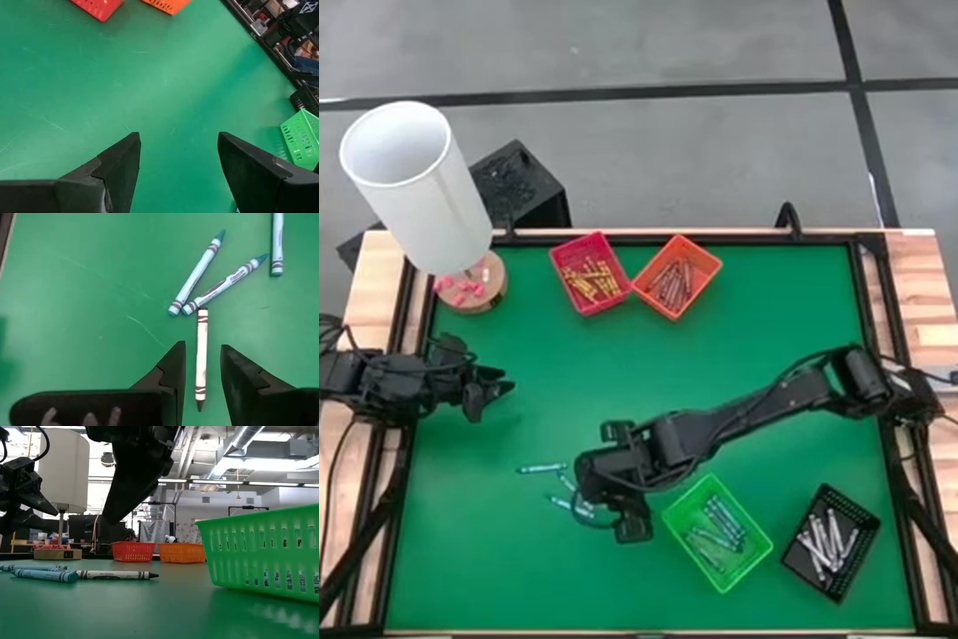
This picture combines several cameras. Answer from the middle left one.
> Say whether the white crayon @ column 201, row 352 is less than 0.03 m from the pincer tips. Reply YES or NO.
NO
